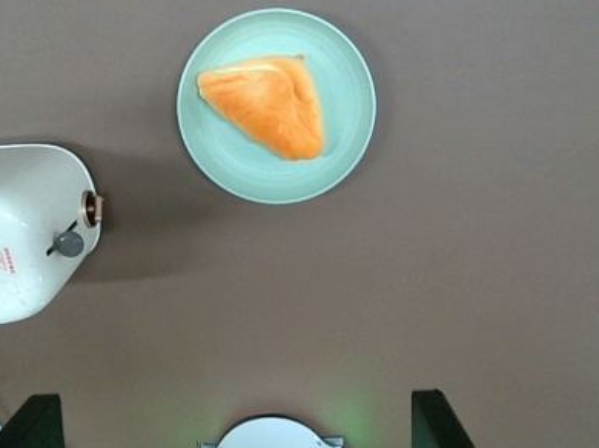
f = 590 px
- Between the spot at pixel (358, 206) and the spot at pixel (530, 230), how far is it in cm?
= 19.7
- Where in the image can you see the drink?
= Not in frame.
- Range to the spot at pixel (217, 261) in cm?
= 68.0
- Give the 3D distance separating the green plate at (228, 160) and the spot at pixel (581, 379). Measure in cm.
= 51.3
